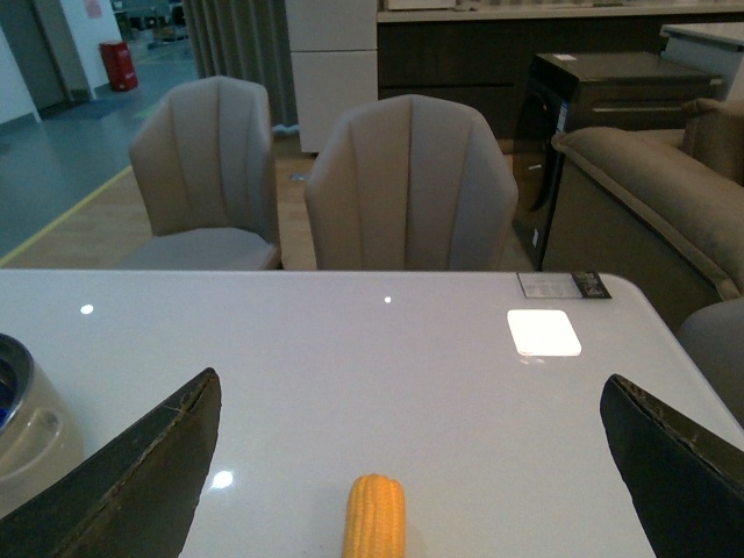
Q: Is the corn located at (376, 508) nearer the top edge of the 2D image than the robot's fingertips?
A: No.
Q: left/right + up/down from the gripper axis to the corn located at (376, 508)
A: Left 0.2 in, then down 11.0 in.
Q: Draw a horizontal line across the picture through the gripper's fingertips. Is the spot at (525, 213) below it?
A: No.
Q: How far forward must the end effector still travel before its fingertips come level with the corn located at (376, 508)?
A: About 6.3 in.
